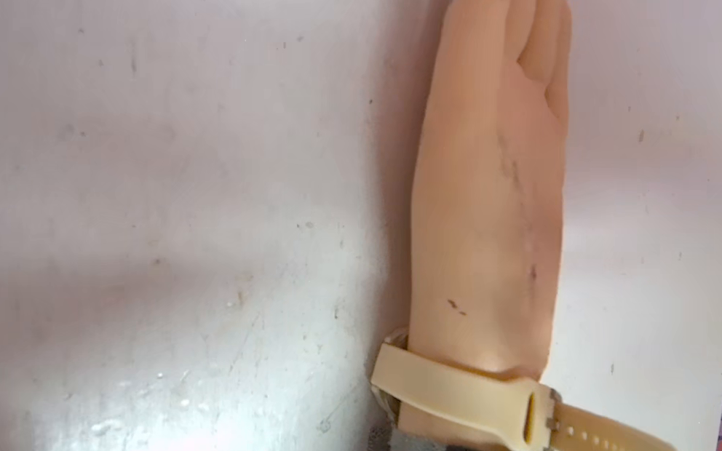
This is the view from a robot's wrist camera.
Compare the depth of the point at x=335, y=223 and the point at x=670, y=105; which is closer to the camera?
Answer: the point at x=335, y=223
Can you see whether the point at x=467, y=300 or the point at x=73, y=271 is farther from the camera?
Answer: the point at x=467, y=300
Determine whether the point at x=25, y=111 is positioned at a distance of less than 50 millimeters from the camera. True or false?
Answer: false
